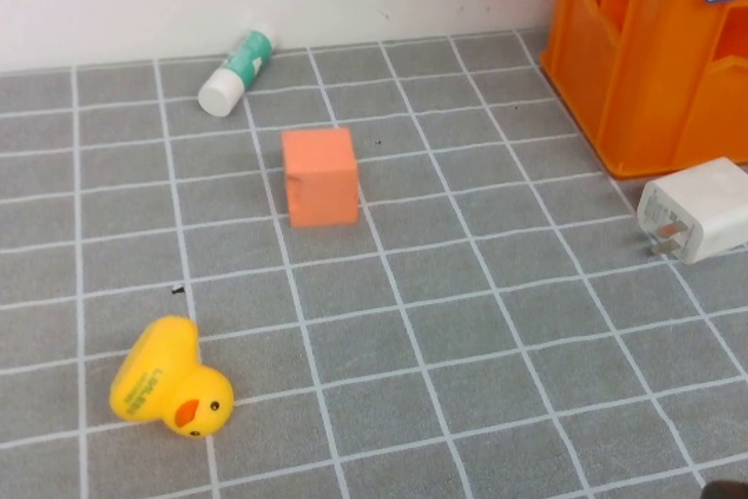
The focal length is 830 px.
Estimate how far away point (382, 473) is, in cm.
34.8
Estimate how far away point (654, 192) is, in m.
0.449
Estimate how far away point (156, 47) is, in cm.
54.7
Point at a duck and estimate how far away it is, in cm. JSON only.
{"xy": [163, 384], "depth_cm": 32.9}
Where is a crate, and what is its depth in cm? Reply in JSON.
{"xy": [674, 80], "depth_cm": 44.5}
